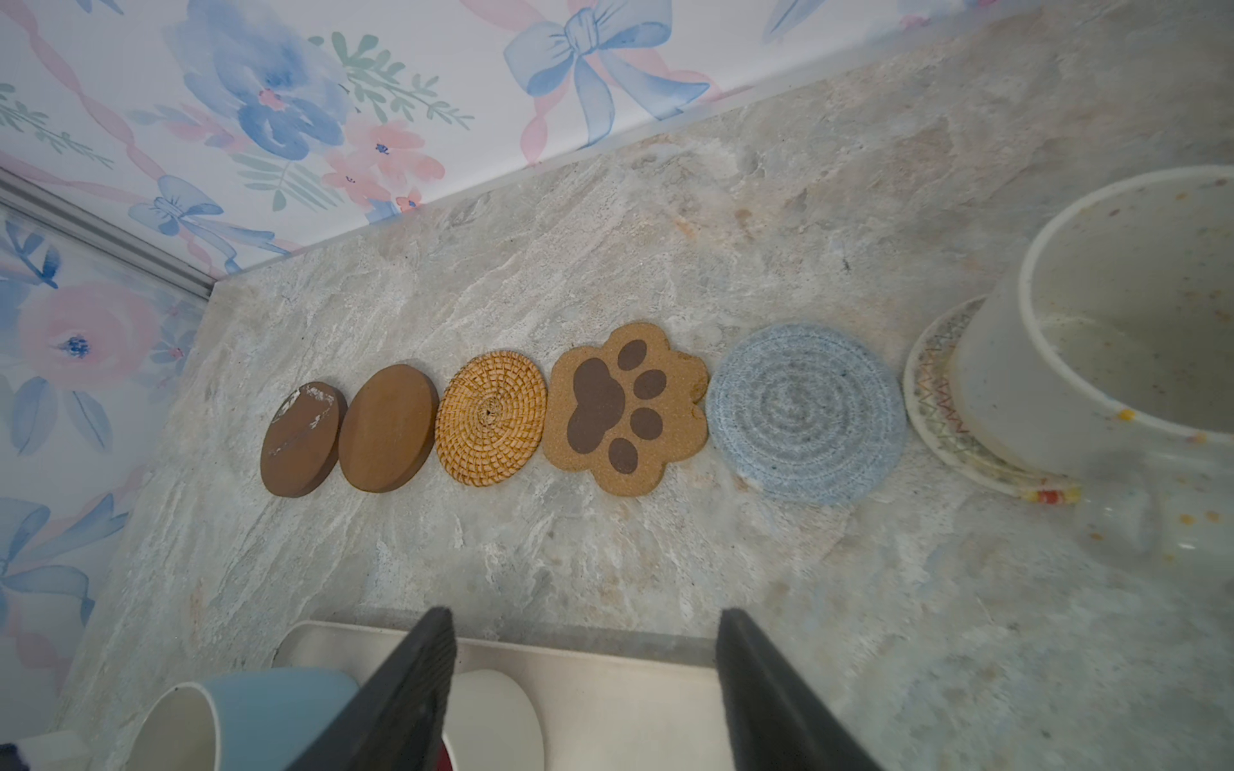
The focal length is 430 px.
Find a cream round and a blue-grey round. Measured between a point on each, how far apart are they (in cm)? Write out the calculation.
Cream round: pixel (936, 400), depth ≈ 23.1 cm
Blue-grey round: pixel (804, 413), depth ≈ 25.6 cm
Gap across the image ≈ 5.9 cm
Depth gap = 25.6 − 23.1 = 2.5 cm
Straight-line distance = √(gap across the image² + depth gap²) = √(5.9² + 2.5²) = 6.4 cm
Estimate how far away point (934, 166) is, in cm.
27.8
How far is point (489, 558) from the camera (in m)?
0.316
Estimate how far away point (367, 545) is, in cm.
36.5
